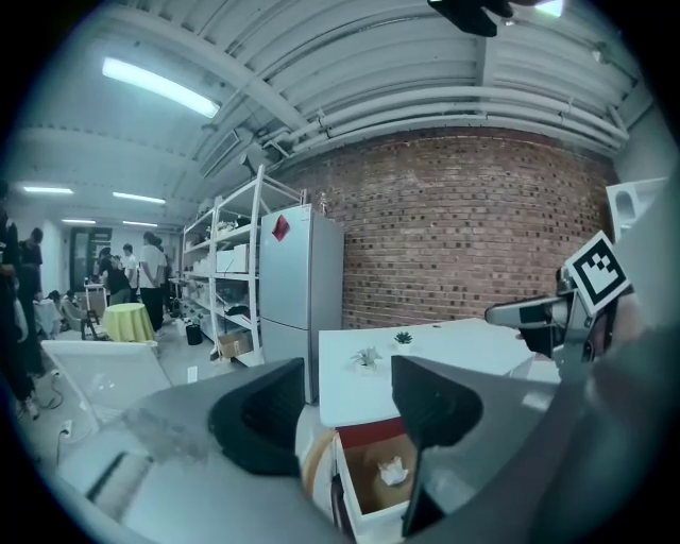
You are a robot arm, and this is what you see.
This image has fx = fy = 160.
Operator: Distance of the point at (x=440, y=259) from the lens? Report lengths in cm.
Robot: 113.3 centimetres
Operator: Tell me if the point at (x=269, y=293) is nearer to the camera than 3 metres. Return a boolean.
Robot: True
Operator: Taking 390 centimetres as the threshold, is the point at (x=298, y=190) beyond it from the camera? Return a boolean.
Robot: False
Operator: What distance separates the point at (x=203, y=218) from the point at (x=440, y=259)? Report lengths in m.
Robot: 2.883 metres
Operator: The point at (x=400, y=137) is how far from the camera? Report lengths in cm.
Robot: 121.2 centimetres
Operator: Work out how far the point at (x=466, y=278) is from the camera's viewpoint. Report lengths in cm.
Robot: 104.6 centimetres
